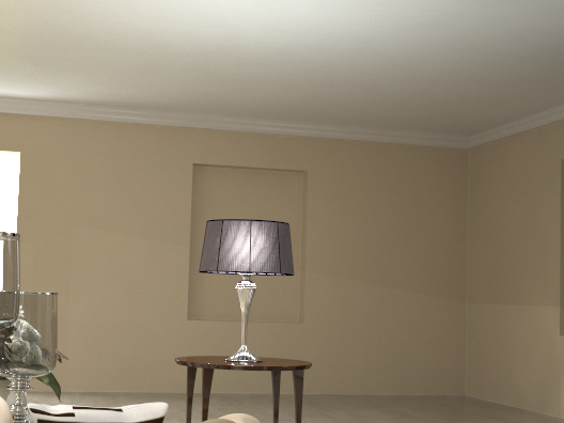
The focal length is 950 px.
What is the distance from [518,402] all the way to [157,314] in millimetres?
3028

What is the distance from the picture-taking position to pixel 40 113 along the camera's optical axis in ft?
25.3

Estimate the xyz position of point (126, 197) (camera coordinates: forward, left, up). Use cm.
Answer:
(788, 131, 12)

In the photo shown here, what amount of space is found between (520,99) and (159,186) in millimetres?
2987

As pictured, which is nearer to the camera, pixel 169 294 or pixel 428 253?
pixel 169 294

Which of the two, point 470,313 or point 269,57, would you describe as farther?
point 470,313

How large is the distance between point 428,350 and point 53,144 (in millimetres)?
3755

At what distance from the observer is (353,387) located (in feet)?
27.2

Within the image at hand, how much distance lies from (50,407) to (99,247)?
19.8ft

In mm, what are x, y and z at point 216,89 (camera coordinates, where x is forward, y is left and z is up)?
(7104, 496, 919)

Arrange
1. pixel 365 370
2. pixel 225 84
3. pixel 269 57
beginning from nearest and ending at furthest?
pixel 269 57 → pixel 225 84 → pixel 365 370

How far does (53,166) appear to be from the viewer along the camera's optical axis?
25.4 ft

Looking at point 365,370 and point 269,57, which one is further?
point 365,370

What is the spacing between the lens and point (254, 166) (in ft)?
26.9

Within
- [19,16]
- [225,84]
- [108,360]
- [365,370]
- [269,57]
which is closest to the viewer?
[19,16]

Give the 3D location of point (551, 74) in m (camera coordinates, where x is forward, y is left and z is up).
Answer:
(6.40, -1.79, 0.91)

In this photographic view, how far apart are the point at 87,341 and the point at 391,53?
11.6 ft

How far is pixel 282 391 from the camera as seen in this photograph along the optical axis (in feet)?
26.7

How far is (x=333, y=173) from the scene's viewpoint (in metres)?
8.41

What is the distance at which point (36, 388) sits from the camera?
7.55 m

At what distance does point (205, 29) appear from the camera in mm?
5518

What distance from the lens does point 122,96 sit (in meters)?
7.46

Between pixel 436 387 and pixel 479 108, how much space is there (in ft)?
8.45
